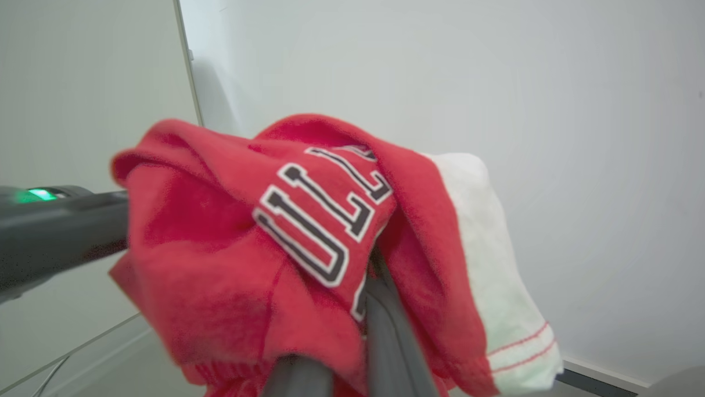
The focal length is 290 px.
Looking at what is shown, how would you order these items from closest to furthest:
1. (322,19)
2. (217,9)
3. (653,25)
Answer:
(653,25)
(322,19)
(217,9)

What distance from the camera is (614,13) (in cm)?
39.1

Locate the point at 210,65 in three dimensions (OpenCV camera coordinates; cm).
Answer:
(-47.8, -44.6, 98.6)

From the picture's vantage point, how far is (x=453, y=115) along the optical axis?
1.862ft

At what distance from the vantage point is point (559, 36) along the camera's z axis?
1.437 ft

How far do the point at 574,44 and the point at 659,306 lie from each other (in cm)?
46.3

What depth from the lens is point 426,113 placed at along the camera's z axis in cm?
59.9

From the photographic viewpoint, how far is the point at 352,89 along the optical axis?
0.690 meters

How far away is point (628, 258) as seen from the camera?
17.85 inches

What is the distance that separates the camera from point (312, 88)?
2.496 ft

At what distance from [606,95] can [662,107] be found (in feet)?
0.238

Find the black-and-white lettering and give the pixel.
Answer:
(360, 222)

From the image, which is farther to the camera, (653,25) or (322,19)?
(322,19)

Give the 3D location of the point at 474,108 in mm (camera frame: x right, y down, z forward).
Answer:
(228, -169, 542)

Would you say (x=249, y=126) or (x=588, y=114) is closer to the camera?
(x=588, y=114)

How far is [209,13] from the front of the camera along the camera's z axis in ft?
2.974

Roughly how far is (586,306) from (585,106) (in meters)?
0.372

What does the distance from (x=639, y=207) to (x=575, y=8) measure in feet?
1.058
